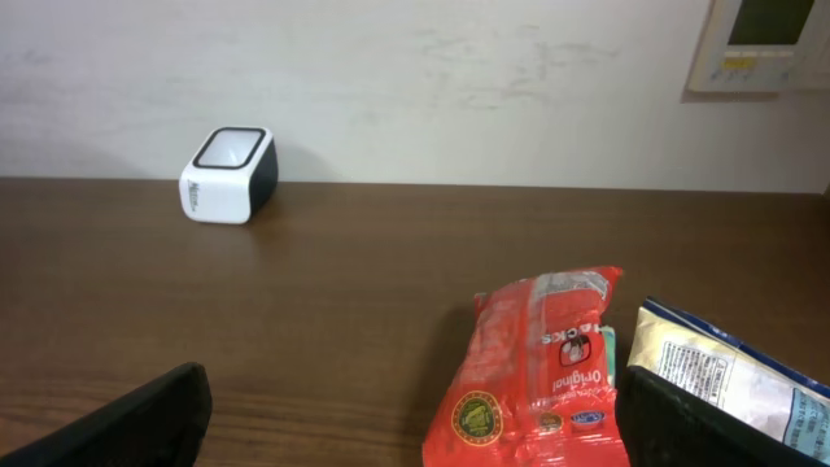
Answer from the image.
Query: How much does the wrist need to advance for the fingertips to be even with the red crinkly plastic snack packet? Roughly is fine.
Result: ~79 mm
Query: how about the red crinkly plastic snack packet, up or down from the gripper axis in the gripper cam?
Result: down
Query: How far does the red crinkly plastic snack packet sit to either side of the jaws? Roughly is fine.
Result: right 56 mm
